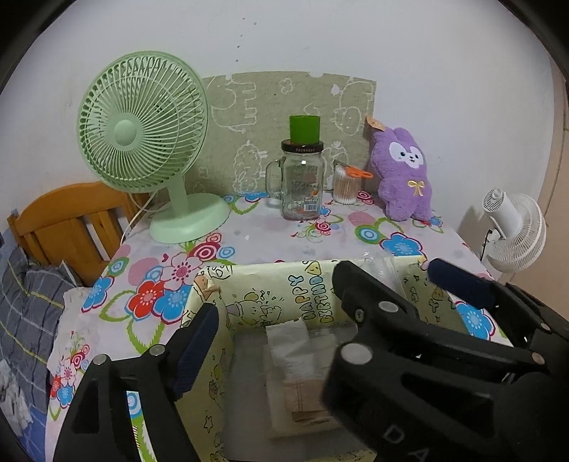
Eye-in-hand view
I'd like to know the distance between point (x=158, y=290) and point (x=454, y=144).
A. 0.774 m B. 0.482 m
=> A.
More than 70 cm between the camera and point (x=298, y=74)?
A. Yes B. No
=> B.
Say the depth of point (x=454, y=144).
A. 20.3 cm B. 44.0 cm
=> B.
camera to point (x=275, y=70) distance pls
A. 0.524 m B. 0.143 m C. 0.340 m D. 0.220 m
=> C.
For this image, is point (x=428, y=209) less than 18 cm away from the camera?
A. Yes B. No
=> B.
